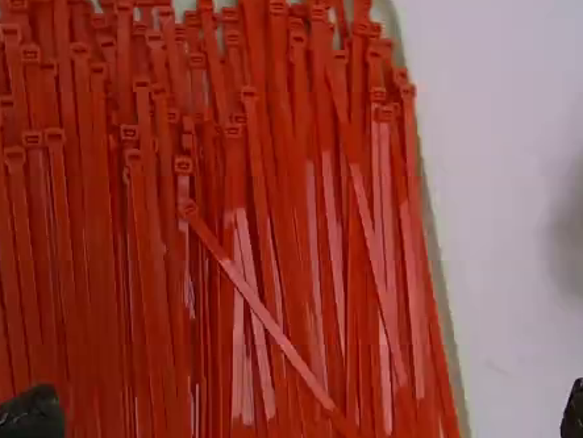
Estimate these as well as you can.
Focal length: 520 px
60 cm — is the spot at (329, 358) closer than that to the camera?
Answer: yes
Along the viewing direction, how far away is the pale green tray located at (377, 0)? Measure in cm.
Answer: Along the camera's viewing axis, the pale green tray located at (377, 0) is 31 cm out.
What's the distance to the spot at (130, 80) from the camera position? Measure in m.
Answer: The distance from the camera to the spot at (130, 80) is 0.27 m.
